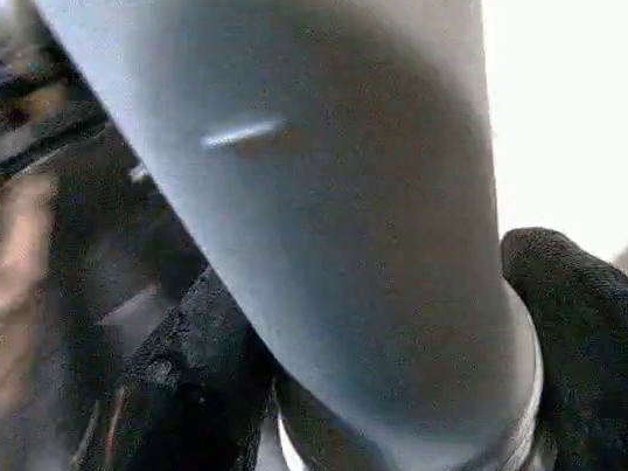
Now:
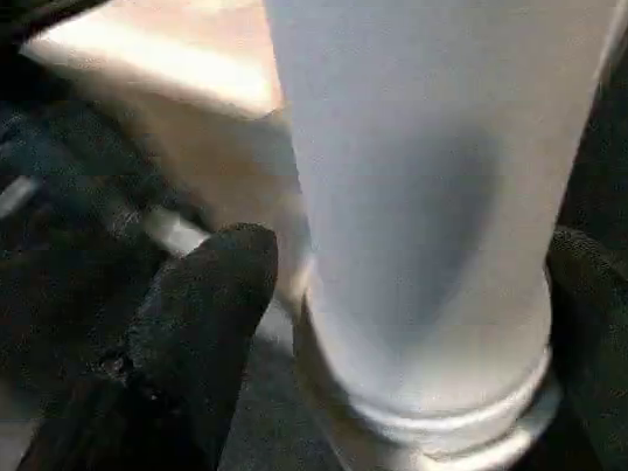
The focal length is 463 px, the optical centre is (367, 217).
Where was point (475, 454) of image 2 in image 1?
out of view
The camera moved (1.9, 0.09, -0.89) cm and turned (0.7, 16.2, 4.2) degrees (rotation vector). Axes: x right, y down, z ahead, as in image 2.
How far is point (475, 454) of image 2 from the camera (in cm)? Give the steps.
Match in image 1: out of view, so can't triangulate
Estimated depth ≈ 8.2 cm
